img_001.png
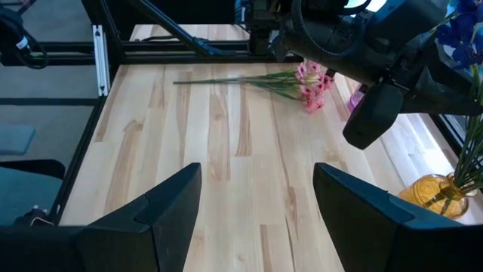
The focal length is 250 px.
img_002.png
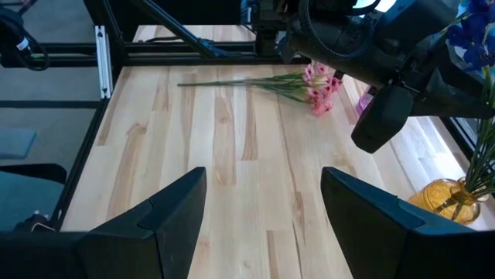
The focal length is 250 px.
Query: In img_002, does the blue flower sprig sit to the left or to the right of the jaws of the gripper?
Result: right
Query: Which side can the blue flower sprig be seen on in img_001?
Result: right
